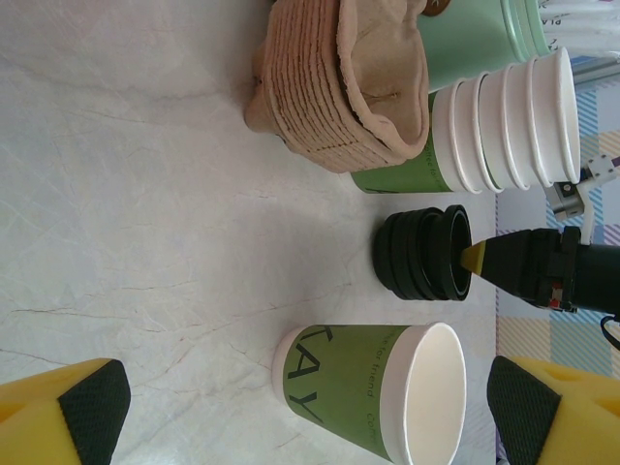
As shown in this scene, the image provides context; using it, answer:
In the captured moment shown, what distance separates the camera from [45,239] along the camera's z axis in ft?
0.556

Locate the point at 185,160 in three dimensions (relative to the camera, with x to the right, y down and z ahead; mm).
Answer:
(-71, -44, 226)

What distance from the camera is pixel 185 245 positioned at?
0.223 meters

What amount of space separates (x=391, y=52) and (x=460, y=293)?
0.215 meters

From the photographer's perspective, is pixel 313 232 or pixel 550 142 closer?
pixel 550 142

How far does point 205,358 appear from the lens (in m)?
0.230

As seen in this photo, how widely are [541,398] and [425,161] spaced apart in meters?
0.228

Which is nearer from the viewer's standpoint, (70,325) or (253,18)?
(70,325)

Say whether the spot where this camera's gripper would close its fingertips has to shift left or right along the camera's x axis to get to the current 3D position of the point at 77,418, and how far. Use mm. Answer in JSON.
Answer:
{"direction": "left", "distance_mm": 46}

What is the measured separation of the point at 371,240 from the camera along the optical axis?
37.9 centimetres

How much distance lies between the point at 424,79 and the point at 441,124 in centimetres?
3.2

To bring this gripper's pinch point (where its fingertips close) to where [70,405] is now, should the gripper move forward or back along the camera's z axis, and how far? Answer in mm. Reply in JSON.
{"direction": "back", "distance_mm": 21}

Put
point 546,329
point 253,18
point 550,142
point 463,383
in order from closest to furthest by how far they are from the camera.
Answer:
point 550,142 → point 463,383 → point 253,18 → point 546,329

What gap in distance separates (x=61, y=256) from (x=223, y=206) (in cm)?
9.7

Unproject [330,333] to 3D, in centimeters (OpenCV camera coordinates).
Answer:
(1.8, 6.7, 25.4)

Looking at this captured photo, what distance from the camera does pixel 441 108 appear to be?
268 mm

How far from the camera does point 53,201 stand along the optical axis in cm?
17.3

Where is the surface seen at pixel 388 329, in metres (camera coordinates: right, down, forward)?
(0.051, 0.057, 0.227)

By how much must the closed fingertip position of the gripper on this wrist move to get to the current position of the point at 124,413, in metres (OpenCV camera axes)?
(-0.045, 0.009, 0.000)

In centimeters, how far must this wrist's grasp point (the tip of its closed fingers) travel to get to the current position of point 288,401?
18.9

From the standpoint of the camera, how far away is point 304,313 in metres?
0.299

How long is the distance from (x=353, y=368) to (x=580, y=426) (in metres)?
0.163

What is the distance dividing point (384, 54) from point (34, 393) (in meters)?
0.266

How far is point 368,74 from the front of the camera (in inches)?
10.58

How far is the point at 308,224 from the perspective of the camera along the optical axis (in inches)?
12.13

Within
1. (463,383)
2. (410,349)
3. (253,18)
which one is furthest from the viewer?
(253,18)

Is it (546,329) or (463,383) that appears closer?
(463,383)
